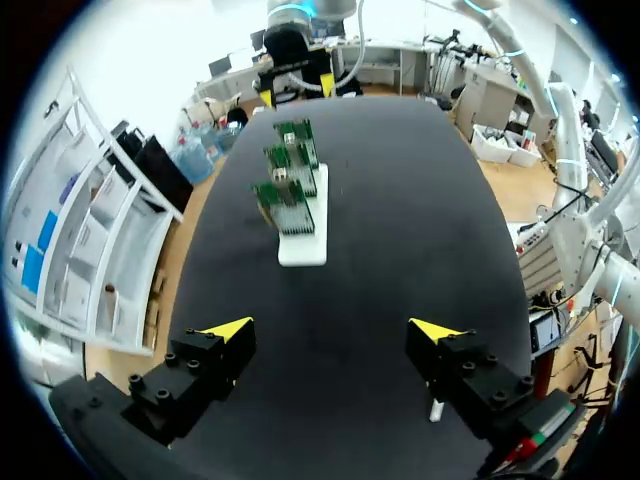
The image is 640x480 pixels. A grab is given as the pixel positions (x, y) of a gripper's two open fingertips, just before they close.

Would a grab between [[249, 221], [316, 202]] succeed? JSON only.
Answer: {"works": false, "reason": "misses"}

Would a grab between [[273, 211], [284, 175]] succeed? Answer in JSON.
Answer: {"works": true}

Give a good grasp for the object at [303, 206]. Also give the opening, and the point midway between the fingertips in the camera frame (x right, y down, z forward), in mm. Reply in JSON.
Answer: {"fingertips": [[252, 200], [311, 188]], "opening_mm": 78, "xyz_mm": [-62, -63, 254]}

